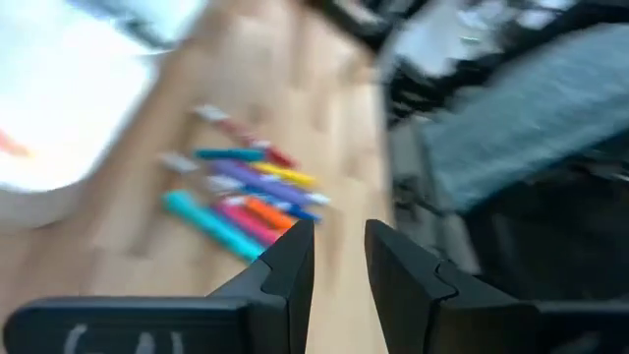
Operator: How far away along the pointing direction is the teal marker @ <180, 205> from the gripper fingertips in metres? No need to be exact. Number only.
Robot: 0.17
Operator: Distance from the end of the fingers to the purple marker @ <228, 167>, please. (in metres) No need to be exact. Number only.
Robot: 0.26
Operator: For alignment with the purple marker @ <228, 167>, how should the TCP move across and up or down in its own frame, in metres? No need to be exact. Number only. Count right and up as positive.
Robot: (-0.11, -0.05)
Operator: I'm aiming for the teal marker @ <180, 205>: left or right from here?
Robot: left
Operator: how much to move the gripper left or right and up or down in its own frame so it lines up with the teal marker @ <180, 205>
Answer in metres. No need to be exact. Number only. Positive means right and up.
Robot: (-0.14, -0.07)
